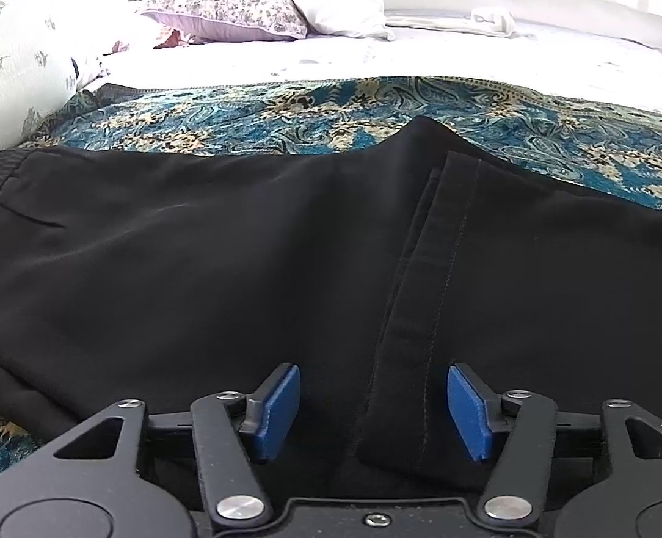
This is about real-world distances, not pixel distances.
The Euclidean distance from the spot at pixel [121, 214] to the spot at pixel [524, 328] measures 24.2 cm.
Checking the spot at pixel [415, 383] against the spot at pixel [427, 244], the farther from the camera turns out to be the spot at pixel [427, 244].
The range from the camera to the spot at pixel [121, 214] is 27.0 cm.
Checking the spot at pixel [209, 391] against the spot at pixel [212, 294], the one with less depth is the spot at pixel [209, 391].
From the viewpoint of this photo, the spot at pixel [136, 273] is 21.2 cm away.
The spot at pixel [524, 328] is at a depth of 18.3 cm.
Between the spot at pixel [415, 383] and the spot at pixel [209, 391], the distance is 7.5 cm.
